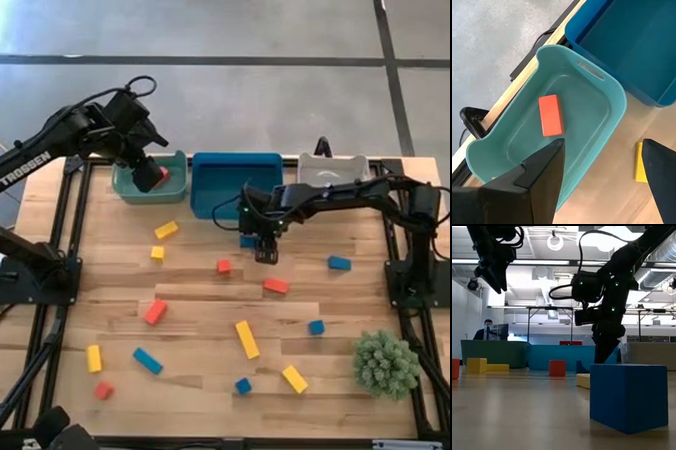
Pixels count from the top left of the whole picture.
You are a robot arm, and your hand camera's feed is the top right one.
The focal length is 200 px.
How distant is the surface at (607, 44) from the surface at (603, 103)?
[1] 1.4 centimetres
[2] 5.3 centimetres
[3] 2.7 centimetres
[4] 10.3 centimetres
[4] 10.3 centimetres
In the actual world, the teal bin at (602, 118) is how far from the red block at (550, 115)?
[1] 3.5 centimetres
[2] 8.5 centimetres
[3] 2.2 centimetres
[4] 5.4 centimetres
[2] 8.5 centimetres
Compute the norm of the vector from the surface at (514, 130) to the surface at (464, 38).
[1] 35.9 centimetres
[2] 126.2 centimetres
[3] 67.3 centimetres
[2] 126.2 centimetres
